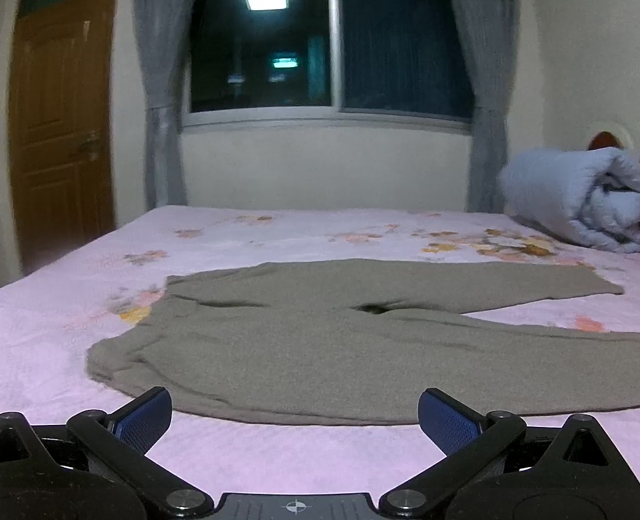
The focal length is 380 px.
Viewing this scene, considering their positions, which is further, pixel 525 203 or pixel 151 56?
pixel 151 56

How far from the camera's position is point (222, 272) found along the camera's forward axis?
2.006 ft

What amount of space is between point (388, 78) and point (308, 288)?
171.0cm

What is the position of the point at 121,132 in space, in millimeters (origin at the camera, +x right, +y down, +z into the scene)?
(-1053, -723, 1759)

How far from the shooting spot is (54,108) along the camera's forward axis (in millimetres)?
1664

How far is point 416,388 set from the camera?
0.309 metres

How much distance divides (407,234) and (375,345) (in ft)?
2.119

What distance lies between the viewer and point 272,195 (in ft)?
6.175

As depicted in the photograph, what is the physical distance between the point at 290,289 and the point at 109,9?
2134 millimetres

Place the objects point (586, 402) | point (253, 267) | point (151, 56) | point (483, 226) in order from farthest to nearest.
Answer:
point (151, 56), point (483, 226), point (253, 267), point (586, 402)

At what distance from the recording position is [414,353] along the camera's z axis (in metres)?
0.371

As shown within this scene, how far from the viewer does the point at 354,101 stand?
6.154 feet

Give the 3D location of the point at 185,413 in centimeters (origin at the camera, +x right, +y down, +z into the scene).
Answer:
(-10.8, 12.2, 27.1)

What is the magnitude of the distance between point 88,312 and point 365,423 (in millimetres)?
440

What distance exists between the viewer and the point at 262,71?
181.3 centimetres

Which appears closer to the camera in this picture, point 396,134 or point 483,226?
point 483,226

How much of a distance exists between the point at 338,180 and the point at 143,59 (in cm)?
118.5

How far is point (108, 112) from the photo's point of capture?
5.624ft

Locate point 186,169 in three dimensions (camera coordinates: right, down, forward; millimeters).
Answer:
(-686, -487, 1847)

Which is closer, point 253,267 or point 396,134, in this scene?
point 253,267

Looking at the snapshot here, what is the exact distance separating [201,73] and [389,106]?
1021mm

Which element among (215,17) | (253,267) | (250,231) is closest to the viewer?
(253,267)

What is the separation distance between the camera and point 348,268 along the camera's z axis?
61.8cm
